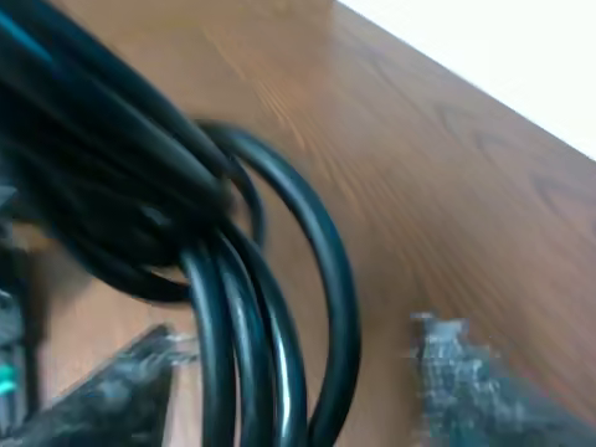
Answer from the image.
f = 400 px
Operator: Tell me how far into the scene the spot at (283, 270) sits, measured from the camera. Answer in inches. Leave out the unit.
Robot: 18.0
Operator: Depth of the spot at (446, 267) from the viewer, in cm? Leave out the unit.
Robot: 45.6
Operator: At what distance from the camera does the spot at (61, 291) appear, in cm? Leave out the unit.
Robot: 44.6
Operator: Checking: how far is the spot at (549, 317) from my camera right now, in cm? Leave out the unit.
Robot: 41.4
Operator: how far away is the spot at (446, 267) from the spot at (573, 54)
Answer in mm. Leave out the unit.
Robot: 359
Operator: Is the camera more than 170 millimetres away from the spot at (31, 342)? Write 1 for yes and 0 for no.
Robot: 1
